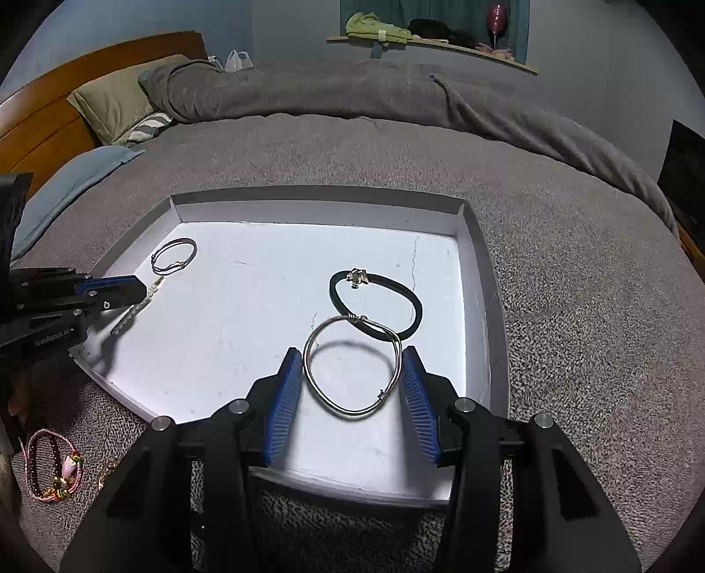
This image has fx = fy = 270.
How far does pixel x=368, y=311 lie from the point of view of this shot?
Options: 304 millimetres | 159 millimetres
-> 159 millimetres
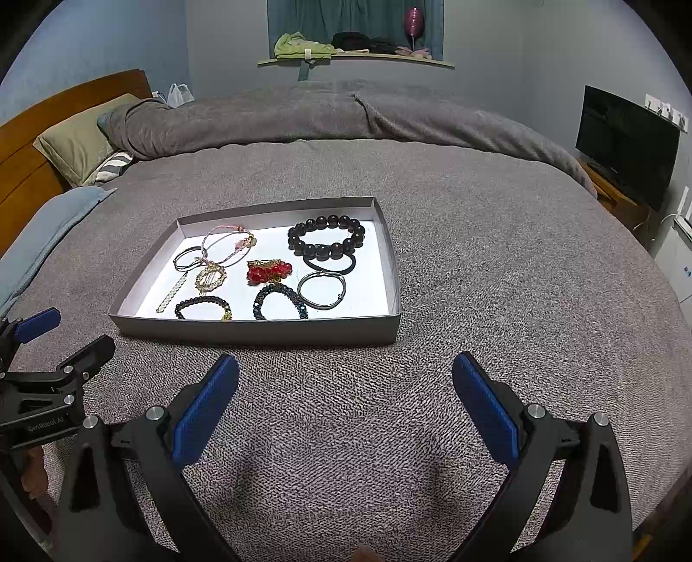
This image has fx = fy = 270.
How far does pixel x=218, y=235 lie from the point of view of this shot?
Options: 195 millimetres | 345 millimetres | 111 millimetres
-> 345 millimetres
